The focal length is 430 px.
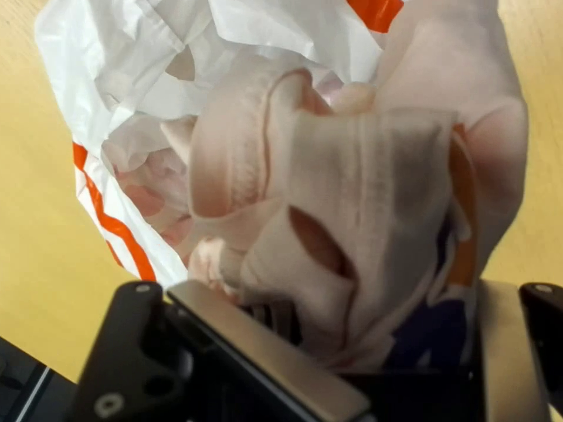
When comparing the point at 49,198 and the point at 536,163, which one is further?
the point at 49,198

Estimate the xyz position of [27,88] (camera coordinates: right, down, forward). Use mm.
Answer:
(-243, -118, 396)

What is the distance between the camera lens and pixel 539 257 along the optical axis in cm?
45.6

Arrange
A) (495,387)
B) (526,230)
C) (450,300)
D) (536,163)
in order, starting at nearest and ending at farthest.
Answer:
(495,387) < (450,300) < (536,163) < (526,230)

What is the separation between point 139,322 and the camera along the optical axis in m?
0.105

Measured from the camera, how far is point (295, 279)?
0.105m

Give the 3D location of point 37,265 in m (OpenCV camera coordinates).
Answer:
(-0.340, 0.076, 0.575)

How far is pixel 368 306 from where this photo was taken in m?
0.103

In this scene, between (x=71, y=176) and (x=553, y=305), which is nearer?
(x=553, y=305)

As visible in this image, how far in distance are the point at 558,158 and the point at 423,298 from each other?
345mm

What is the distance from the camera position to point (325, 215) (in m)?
0.103

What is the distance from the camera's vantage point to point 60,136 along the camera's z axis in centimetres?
42.9

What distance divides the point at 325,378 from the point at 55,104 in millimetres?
417

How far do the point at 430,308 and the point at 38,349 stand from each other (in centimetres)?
81.7

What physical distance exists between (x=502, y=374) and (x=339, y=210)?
47 mm

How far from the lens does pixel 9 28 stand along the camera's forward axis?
35.9 cm

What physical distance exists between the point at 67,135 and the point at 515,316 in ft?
1.414

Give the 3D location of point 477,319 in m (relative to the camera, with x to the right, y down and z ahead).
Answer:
(0.050, 0.028, 0.115)

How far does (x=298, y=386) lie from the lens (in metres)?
0.080

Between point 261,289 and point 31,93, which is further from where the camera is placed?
point 31,93

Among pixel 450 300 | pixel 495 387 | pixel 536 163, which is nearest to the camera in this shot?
pixel 495 387

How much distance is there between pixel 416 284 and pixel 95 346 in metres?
0.077

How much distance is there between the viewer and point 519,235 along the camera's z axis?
44.1cm
